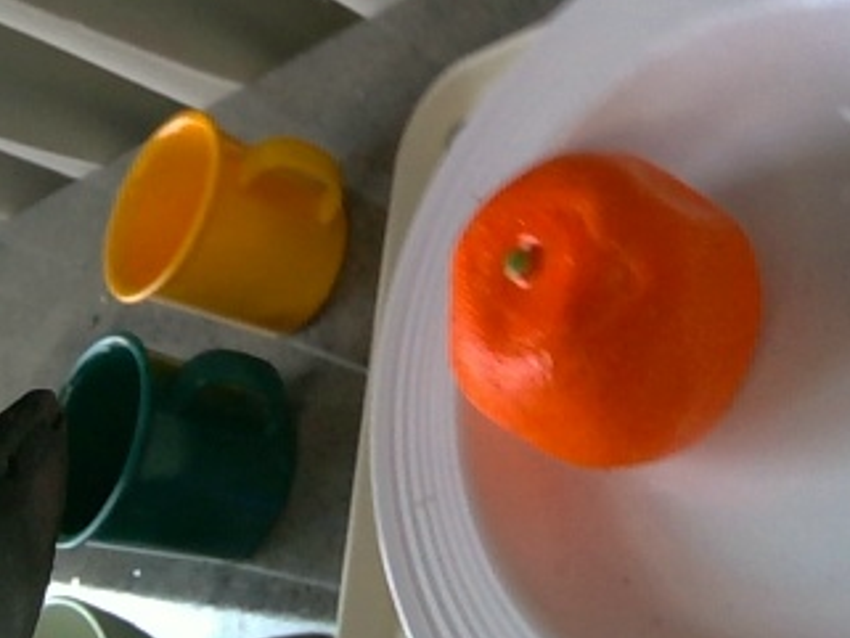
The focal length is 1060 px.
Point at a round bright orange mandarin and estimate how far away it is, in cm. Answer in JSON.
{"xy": [607, 295], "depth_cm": 22.4}
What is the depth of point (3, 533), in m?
0.086
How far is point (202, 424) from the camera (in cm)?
36.9
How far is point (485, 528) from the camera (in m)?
0.266
